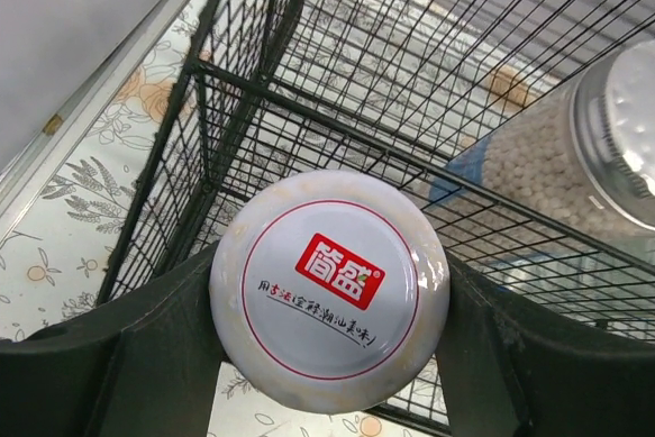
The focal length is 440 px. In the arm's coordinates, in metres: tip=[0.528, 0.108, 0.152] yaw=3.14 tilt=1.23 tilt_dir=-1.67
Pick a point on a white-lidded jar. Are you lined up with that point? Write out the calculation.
White-lidded jar: pixel (331, 274)
Going straight down, the gripper lands at: (329, 252)
Gap right in the picture ~ -0.009 m
Gap up in the picture ~ -0.014 m
Picture right, in the arm's axes = (cos(yaw), sin(yaw)) = (cos(3.14), sin(3.14)) = (-1.000, 0.002)
Picture up, in the arm's axes = (-sin(yaw), cos(yaw)) = (-0.002, -1.000)
Move = gap right * picture right + gap up * picture up = -0.009 * (-1.000, 0.002) + (-0.014) * (-0.002, -1.000) = (0.009, 0.014) m
Target = tip + move = (0.528, 0.108) + (0.009, 0.014) = (0.537, 0.122) m
Distance to move = sqrt(0.009**2 + 0.014**2) = 0.017 m
Lined up (within 0.02 m)? 0.017 < 0.02, so yes
